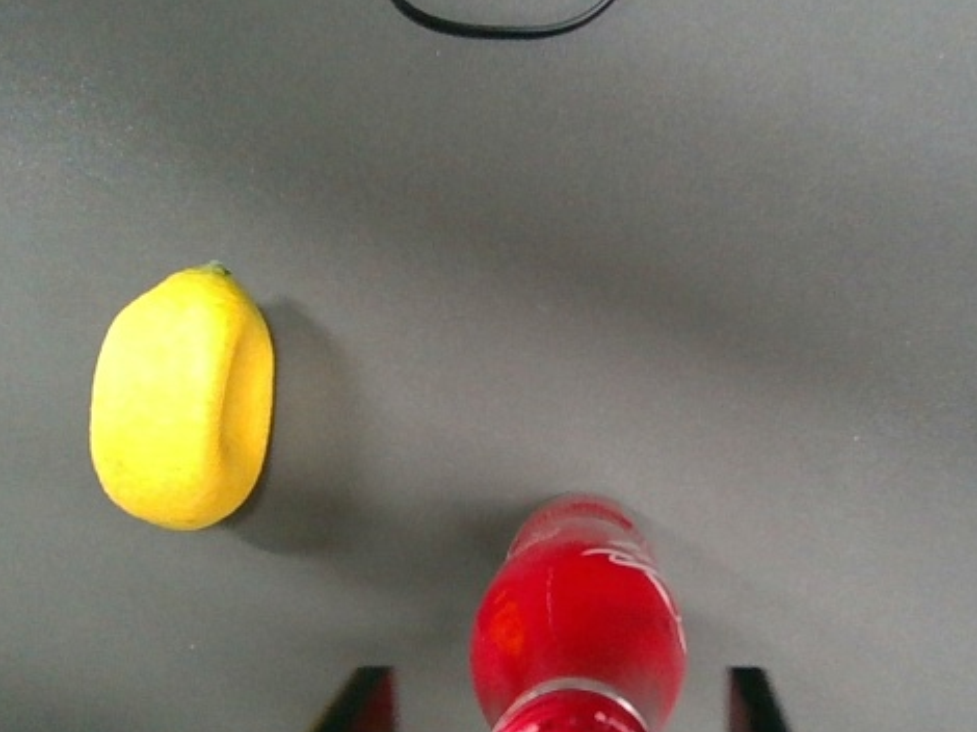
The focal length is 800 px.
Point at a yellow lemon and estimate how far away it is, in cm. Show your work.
Location: (179, 398)
Edge pixels: (182, 271), (182, 529)
Span in the image = 529 − 271 = 258 px
Physical span ≈ 8.0 cm
Distance from the camera = focal length × physical span / span in the image = 800 × 8.0 / 258 = 24.8 cm
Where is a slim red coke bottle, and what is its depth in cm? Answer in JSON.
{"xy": [572, 708], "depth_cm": 11.6}
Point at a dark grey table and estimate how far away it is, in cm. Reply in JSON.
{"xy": [921, 342], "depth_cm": 29.4}
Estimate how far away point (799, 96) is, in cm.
28.9
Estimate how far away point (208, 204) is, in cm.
28.1
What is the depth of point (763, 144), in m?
0.289
